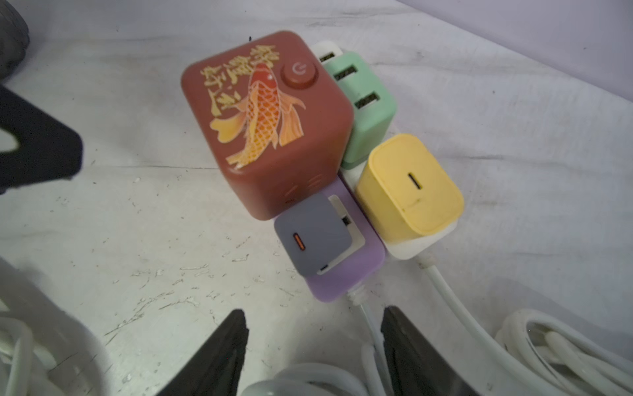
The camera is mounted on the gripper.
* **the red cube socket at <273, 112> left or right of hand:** left
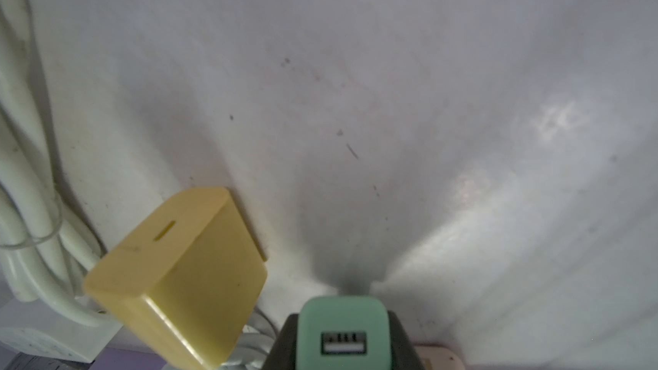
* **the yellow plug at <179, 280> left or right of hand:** left
